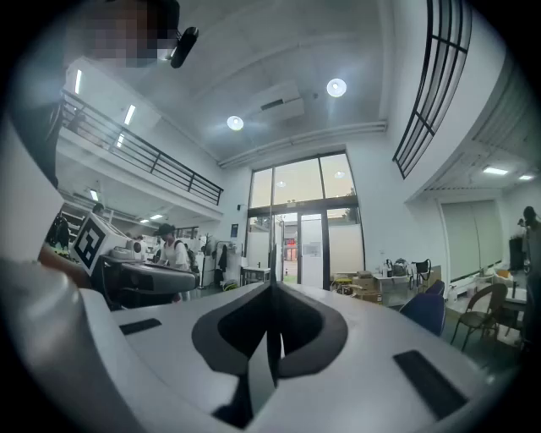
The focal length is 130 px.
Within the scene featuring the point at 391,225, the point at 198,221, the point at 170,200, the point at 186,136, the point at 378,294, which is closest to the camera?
the point at 378,294

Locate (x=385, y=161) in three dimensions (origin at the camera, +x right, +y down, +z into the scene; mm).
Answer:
(3675, -1881, 3140)

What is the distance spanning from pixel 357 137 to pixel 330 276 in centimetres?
492.9

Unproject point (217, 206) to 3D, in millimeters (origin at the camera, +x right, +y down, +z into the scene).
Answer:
(-2230, -488, 4910)

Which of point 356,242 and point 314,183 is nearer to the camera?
point 356,242

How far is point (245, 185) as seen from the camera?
16.622ft

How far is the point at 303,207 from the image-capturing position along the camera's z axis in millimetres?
4163

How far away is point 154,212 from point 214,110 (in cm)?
475.1

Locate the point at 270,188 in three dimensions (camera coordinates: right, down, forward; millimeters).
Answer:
(-112, -1234, 5045)

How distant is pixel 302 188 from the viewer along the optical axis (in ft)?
14.829

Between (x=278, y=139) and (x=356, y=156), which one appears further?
(x=278, y=139)

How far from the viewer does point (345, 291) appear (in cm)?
215.7

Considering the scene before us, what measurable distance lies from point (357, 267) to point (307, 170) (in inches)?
147.85

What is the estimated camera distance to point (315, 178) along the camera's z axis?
4394 mm

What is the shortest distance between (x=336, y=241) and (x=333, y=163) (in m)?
2.848

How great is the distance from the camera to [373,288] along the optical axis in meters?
2.233

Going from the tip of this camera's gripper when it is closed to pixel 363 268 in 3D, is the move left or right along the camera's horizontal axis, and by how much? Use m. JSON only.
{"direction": "right", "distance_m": 2.558}

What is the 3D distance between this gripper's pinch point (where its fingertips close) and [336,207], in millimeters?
4227

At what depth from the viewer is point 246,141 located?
4882 mm

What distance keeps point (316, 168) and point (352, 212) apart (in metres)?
2.102

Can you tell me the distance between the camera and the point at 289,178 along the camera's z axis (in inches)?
191.02

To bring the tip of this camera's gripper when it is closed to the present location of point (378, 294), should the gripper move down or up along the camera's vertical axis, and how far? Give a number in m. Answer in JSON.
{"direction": "down", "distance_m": 1.451}

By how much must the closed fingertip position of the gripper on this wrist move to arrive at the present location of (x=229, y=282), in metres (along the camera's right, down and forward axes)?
(-1.450, 2.099, 3.806)

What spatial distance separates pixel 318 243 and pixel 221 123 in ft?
17.765

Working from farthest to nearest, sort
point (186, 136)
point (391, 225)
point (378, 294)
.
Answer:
point (186, 136) → point (391, 225) → point (378, 294)

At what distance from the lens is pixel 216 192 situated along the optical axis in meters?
5.257
